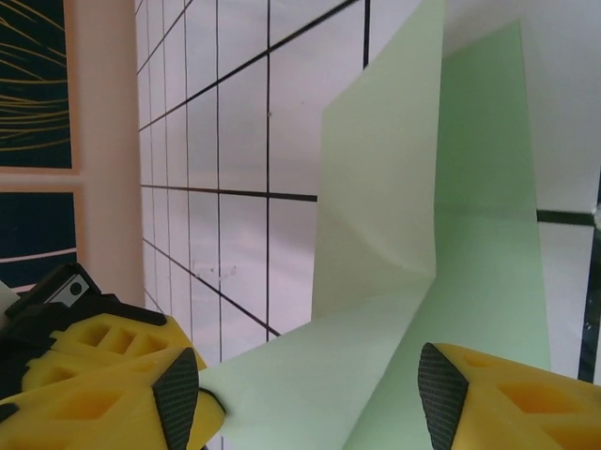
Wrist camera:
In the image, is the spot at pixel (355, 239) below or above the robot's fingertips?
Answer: above
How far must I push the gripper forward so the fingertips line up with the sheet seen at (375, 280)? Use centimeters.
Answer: around 8.2 cm
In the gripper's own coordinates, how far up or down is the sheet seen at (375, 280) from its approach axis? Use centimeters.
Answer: 3.1 cm down
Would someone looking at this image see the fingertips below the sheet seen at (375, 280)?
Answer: yes
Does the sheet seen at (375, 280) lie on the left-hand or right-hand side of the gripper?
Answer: right
